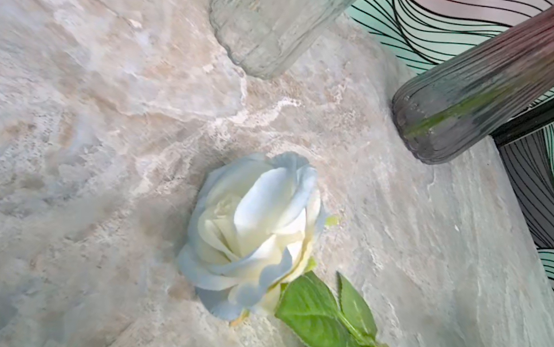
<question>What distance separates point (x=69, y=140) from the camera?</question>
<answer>Approximately 18.4 centimeters</answer>
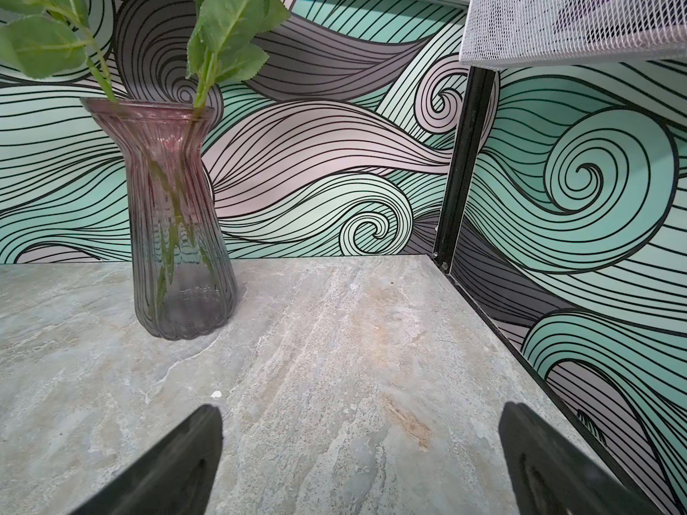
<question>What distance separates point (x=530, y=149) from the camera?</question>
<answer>Approximately 36.0 centimeters</answer>
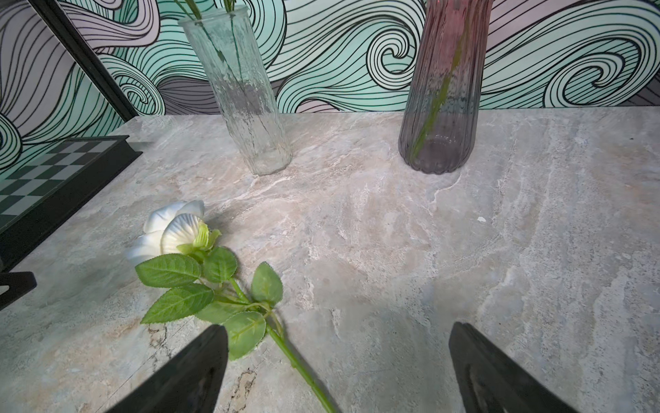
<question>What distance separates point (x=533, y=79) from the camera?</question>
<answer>Approximately 41.6 centimeters</answer>
